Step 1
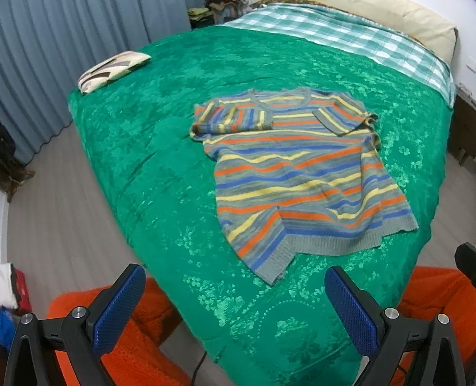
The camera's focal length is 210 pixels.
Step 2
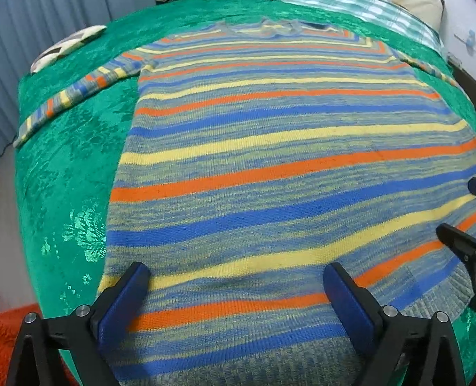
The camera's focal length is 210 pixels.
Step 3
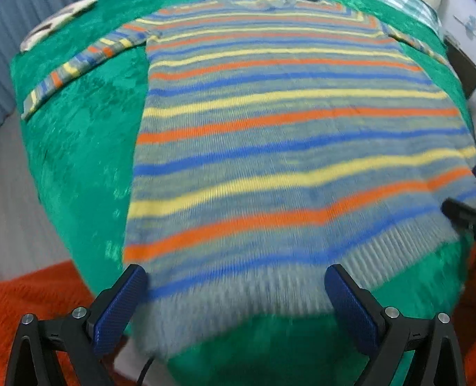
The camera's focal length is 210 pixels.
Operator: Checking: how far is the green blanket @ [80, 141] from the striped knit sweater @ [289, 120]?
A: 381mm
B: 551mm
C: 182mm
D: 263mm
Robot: C
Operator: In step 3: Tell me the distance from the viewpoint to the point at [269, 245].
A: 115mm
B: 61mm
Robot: A
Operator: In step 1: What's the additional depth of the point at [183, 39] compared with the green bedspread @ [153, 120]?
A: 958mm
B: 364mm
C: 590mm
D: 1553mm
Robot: C
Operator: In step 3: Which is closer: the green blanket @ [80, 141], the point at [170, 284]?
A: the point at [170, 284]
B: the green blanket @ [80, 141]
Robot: A
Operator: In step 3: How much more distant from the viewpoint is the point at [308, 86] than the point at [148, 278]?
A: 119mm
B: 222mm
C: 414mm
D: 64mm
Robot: D
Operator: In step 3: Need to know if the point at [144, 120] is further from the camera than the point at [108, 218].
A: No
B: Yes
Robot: B
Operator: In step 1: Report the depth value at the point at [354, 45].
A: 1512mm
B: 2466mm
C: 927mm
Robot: C
